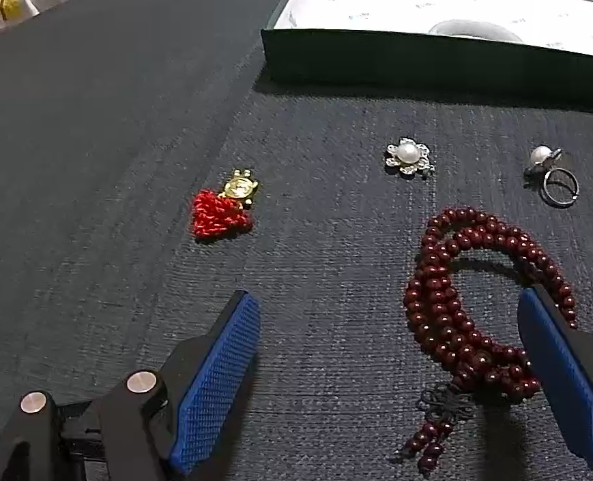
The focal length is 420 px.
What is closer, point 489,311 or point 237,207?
point 489,311

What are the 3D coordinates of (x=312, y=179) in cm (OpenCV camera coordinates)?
(0.7, -2.7, 18.4)

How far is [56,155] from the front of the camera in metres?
0.22

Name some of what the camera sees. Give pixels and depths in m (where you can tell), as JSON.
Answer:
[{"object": "dark red bead bracelet", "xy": [473, 298]}, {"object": "red knot charm", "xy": [224, 206], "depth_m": 0.167}, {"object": "pearl brooch", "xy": [409, 159], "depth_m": 0.178}, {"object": "pearl ring", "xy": [552, 176]}]

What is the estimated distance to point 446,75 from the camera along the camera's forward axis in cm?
20.2

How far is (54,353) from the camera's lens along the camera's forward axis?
146 millimetres

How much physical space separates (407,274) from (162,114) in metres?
0.17

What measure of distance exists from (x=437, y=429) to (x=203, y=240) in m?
0.11

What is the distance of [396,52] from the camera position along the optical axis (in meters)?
0.20

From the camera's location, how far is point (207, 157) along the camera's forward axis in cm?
20.0

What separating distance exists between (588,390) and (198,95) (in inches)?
9.33

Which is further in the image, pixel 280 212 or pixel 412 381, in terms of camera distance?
pixel 280 212

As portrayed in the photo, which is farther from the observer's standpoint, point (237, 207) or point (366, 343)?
point (237, 207)

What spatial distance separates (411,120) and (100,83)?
21.9 cm

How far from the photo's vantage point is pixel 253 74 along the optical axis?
243 millimetres

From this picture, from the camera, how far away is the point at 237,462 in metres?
0.12

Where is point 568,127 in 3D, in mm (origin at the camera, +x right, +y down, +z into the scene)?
(147, -60, 187)

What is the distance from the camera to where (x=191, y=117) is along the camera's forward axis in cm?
22.2
